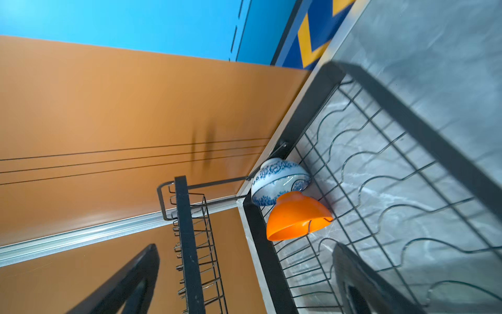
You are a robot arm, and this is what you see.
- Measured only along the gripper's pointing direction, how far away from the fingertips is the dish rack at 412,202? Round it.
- 9 cm.
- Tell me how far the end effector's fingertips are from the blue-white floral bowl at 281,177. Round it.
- 20 cm.
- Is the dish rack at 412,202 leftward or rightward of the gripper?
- Right.
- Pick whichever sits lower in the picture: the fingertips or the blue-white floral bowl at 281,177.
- The fingertips.
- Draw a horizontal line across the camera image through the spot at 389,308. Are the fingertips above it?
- Yes.
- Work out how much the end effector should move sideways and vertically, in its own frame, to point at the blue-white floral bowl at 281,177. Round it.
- Right by 6 cm, down by 7 cm.
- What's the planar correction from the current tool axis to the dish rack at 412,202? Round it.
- Right by 19 cm, down by 5 cm.
